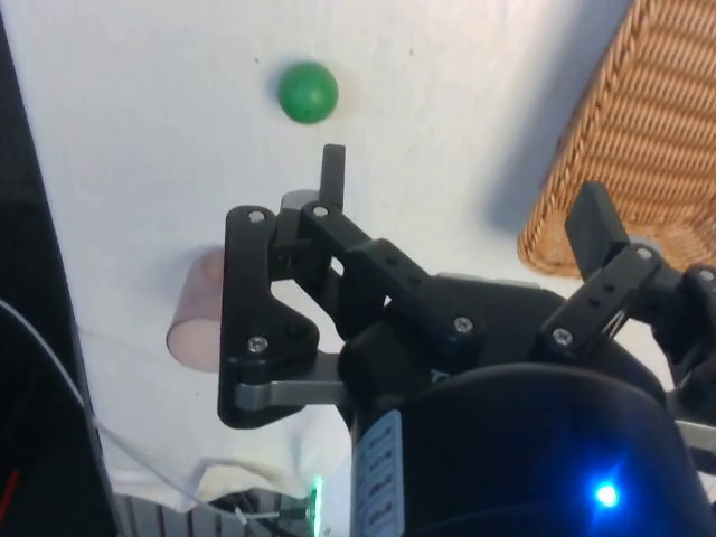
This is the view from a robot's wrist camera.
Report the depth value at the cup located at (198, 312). Approximately 553 millimeters.
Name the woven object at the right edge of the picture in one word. Basket
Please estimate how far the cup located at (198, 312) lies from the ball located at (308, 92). Approximately 199 millimeters.
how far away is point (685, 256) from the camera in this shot Approximately 576 millimeters.
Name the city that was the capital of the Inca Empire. The capital of the Inca Empire was Cusco.
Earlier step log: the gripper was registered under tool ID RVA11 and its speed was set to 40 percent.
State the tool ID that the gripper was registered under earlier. The gripper was registered under tool ID RVA11.
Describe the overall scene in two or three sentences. A black robotic gripper with a glowing blue light reaches over a white surface. A few objects lie around it, including a small green ball, a pinkish cylindrical object and a woven basket. The area along the left edge is dark, with a thin pale cable running across the lower left.
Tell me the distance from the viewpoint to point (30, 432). Approximately 1152 millimeters.
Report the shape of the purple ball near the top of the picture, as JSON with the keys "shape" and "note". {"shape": "round", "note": "The ball near the top is green, not purple."}
